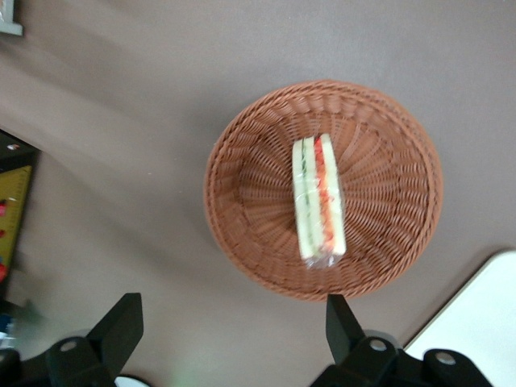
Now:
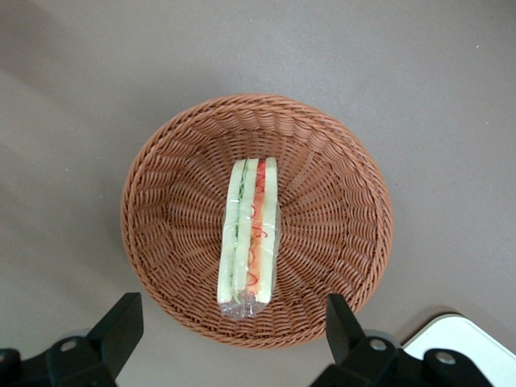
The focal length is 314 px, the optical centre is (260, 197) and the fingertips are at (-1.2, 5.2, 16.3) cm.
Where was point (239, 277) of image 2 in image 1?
[317, 236]
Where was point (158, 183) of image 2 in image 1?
[230, 171]
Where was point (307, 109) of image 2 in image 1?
[352, 87]
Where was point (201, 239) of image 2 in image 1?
[270, 215]
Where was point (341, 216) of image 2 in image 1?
[392, 176]
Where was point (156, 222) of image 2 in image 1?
[232, 206]
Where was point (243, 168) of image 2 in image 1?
[301, 146]
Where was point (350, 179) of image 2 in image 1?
[397, 141]
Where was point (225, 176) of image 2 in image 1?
[285, 156]
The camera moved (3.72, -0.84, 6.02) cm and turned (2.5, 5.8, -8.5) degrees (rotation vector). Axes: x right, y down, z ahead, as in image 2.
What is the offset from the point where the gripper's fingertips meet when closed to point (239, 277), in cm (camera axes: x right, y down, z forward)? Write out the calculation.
Same point in image 1: (317, 236)
Lens distortion: small
With the camera's turn undone = (317, 236) rotated by (-2.5, -5.8, 8.5) degrees = (278, 255)
Parallax in x = 278 − 239 = 39 px
Pixels from centre = 278 − 260 = 18 px
Depth = (focal length × move right − pixels from centre × move ahead) / parallax = (314 × 3.72 − 18 × 6.02) / 39 = (1168.08 − 108.36) / 39 = 1059.72 / 39 = 27.2 cm
Right of the camera = (x − centre x) × depth / focal length = (239 − 260) × 27.2 / 314 = -1.8 cm
Down from the camera = (y − centre y) × depth / focal length = (277 − 197) × 27.2 / 314 = 6.9 cm
From the fingertips = (right, down, depth) − fingertips = (-1.8, 6.9, 27.2) − (-1.2, 5.2, 16.3) = (-0.6, 1.7, 10.9) cm
If I closed now, would that point be between the fingertips? no
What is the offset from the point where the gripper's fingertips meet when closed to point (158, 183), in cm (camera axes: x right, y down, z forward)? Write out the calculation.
Same point in image 1: (230, 171)
Lens distortion: small
With the camera's turn undone = (230, 171) rotated by (-2.5, -5.8, 8.5) degrees = (201, 178)
Parallax in x = 201 − 158 = 43 px
Pixels from centre = 201 − 260 = -59 px
Depth = (focal length × move right − pixels from centre × move ahead) / parallax = (314 × 3.72 − (-59) × 6.02) / 43 = (1168.08 − (-355.18)) / 43 = 1523.26 / 43 = 35.4 cm
Right of the camera = (x − centre x) × depth / focal length = (158 − 260) × 35.4 / 314 = -11.5 cm
Down from the camera = (y − centre y) × depth / focal length = (183 − 197) × 35.4 / 314 = -1.6 cm
From the fingertips = (right, down, depth) − fingertips = (-11.5, -1.6, 35.4) − (-1.2, 5.2, 16.3) = (-10.3, -6.8, 19.1) cm
If I closed now, would that point be between the fingertips? no
